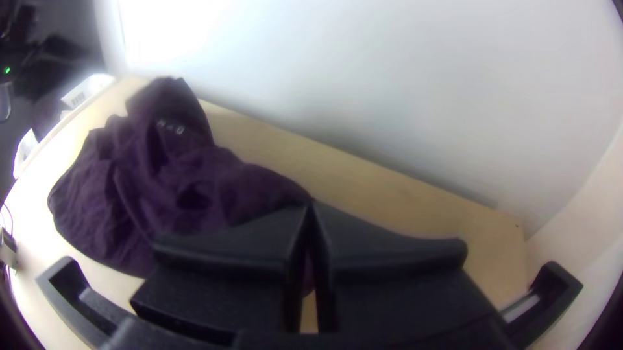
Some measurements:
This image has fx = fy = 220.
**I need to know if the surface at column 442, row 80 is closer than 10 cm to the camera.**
No

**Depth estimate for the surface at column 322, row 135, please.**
Approximately 52.2 cm

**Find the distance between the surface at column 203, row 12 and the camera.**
Approximately 43.9 cm

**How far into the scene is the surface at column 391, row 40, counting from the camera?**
Approximately 33.1 cm

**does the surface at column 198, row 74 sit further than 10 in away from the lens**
Yes

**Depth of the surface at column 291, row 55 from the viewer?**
Approximately 42.8 cm

